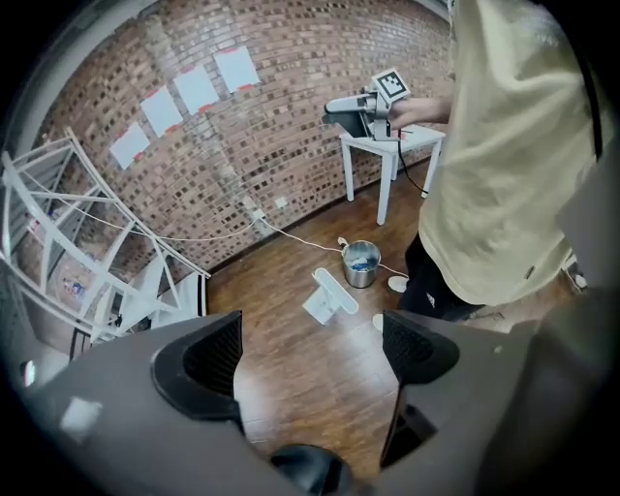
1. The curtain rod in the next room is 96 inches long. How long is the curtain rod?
The curtain rod is 96 inches long.
2. Could you figure out which of point column 363, row 170 and the small metal trash can near column 362, row 263 is farther away?
Point column 363, row 170.
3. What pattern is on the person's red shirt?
The shirt is pale yellow, not red, and looks plain.
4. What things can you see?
Brick wall, papers, white table, person, gripper, metal bucket, white rack, cable, wooden floor.
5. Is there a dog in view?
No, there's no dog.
6. Need depth of point column 184, row 222 from the camera. A rough figure will do. Don't use digits.
One thousand twenty-eight millimetres.
